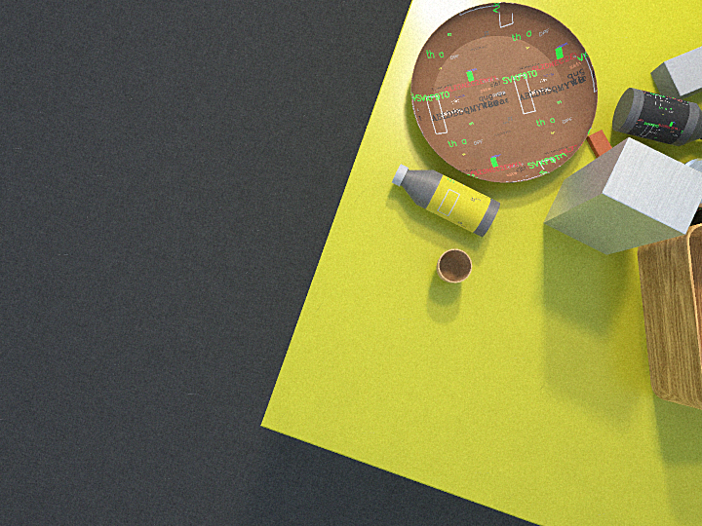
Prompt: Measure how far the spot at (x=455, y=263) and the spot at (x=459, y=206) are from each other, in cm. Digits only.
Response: 9.2

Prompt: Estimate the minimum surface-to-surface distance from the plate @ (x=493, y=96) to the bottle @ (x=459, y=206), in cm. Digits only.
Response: 1.6

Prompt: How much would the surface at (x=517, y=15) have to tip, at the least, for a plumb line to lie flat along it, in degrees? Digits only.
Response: 47

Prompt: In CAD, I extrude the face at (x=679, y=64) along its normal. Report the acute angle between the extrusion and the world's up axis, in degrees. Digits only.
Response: 0

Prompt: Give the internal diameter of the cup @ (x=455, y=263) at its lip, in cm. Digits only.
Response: 4.4

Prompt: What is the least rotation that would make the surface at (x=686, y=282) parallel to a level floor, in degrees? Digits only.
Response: 88

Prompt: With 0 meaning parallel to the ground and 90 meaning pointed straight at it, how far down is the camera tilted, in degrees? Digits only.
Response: 84

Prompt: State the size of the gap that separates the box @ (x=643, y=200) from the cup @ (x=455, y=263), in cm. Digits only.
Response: 13.5

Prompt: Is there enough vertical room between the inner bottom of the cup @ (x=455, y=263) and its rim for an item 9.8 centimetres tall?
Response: no

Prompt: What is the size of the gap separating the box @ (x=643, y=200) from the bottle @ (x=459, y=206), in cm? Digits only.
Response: 7.7

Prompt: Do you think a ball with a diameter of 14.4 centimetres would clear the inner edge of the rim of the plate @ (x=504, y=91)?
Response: yes

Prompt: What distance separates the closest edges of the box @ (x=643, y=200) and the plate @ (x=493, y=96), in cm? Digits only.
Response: 2.0

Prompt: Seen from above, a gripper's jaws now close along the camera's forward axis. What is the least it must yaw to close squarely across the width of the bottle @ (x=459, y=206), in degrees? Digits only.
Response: 27

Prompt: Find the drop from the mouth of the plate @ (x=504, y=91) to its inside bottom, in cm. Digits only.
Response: 3.1

